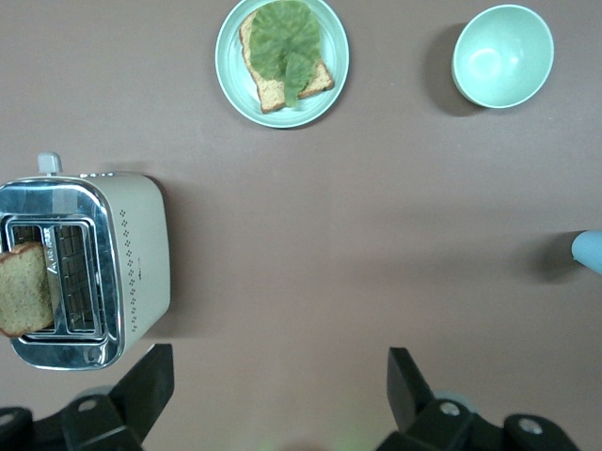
What do the fingertips have to move, sideways, up/down and forward/back, to reach the toaster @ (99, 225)? Say it as you would aloud.
Answer: Twenty-four centimetres to the left, four centimetres up and twenty-eight centimetres forward.
